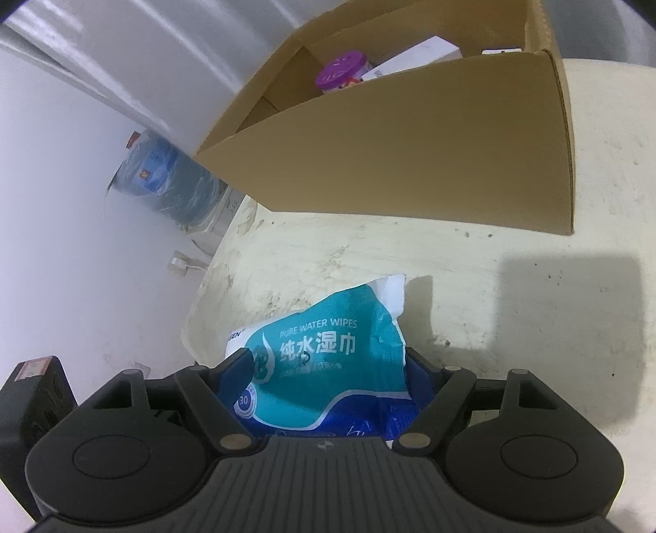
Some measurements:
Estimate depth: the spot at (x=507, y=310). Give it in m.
0.14 m
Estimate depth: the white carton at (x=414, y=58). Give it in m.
0.22 m
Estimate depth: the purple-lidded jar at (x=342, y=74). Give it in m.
0.27 m
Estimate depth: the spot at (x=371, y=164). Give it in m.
0.16 m
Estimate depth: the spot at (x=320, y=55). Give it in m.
0.32 m
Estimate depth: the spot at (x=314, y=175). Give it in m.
0.20 m
